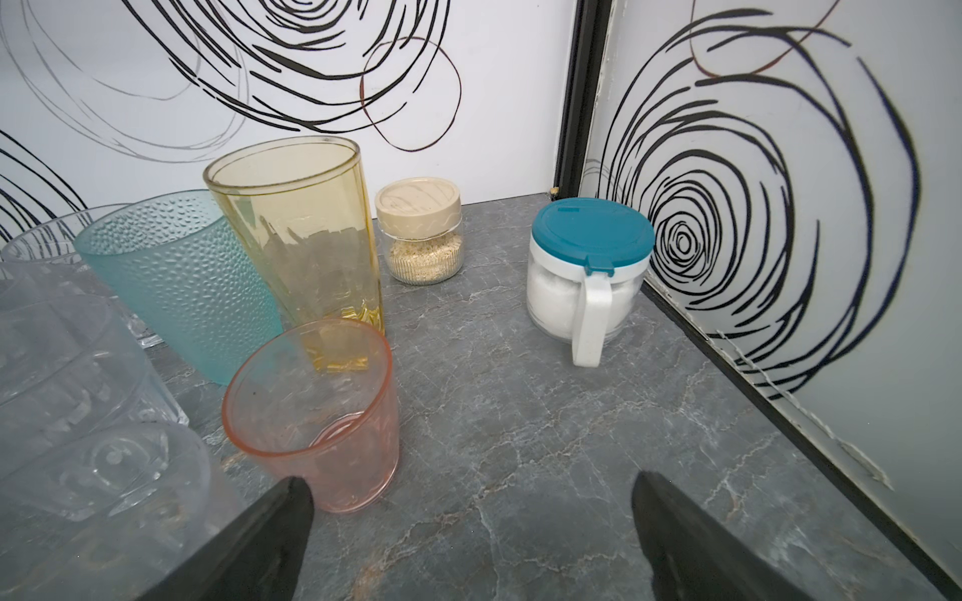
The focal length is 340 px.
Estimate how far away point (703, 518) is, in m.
0.073
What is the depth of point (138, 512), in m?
0.187
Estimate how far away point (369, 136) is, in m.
0.426
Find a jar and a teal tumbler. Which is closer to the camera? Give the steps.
Jar: pixel (592, 239), depth ≈ 22.6 cm
Teal tumbler: pixel (162, 249), depth ≈ 17.8 cm
Compare the depths: 17.8 < 22.6
Closer to the camera: teal tumbler
